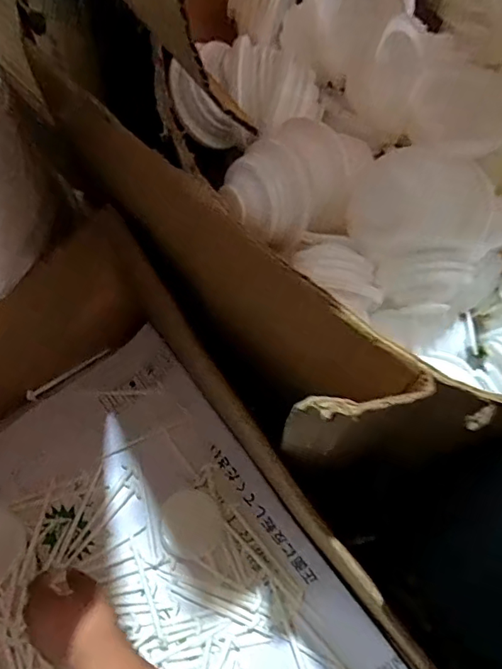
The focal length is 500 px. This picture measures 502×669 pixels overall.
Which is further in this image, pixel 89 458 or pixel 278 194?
pixel 89 458

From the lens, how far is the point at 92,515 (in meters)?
0.584

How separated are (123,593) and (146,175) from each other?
468 millimetres

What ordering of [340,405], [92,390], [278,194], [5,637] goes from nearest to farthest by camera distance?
[340,405] < [278,194] < [5,637] < [92,390]

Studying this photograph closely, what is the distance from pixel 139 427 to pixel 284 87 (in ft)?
1.382

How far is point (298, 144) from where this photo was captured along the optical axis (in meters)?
0.343

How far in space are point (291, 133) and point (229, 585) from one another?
48.2cm

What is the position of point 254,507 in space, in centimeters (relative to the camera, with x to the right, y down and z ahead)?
(0.4, 21.4, 59.5)

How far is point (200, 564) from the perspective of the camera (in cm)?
56.7

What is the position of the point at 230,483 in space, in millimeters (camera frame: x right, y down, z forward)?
(-26, 188, 608)

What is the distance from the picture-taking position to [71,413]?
2.070ft

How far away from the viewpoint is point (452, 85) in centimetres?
38.7

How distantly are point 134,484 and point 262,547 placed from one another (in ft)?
0.582

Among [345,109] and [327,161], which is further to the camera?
[345,109]

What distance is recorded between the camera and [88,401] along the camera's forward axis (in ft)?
2.106

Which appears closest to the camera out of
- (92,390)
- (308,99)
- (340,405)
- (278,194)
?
(340,405)

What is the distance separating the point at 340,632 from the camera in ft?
1.793

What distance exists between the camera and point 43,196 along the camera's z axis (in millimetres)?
445

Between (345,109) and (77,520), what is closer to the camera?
(345,109)

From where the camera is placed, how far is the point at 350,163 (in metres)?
0.344

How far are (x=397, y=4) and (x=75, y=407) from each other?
52.9 centimetres

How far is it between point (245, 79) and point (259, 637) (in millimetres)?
554

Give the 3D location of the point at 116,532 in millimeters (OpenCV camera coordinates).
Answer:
(-167, 246, 578)
